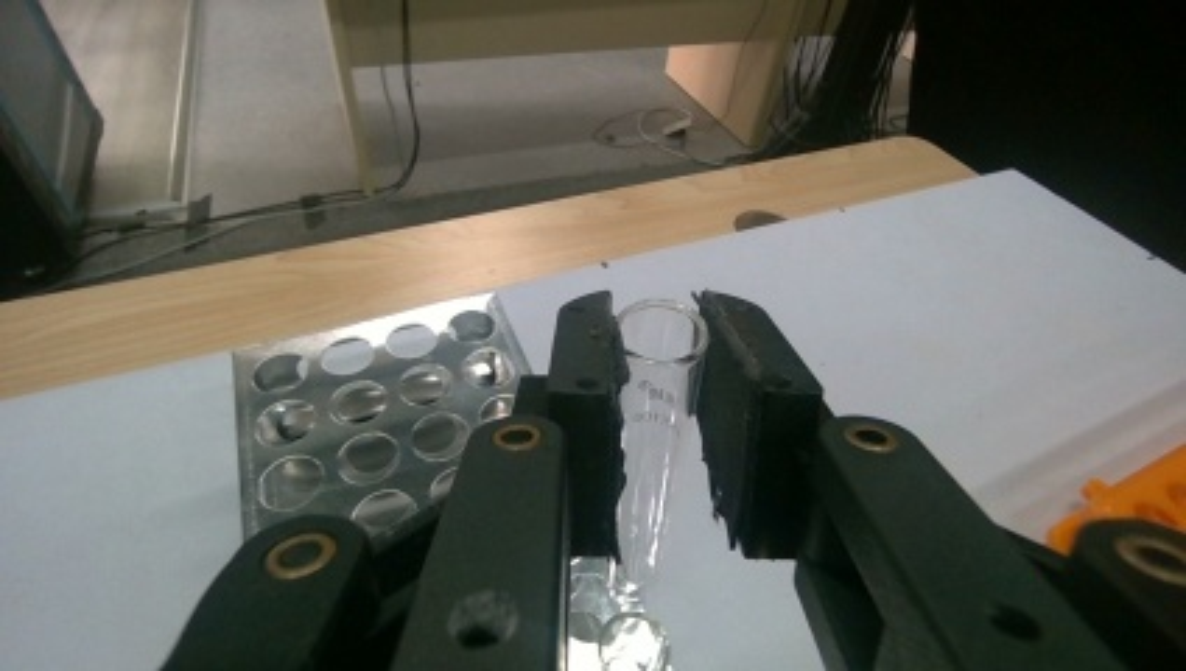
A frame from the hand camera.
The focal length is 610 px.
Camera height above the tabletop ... 25 centimetres
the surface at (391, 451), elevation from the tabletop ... 7 centimetres
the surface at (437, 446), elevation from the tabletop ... 7 centimetres
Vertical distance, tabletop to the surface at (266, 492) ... 7 centimetres
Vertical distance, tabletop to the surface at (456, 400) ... 7 centimetres
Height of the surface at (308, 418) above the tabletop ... 7 centimetres
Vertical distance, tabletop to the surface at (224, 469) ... 0 centimetres
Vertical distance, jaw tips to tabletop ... 17 centimetres
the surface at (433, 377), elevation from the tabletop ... 7 centimetres
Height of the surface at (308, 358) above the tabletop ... 7 centimetres
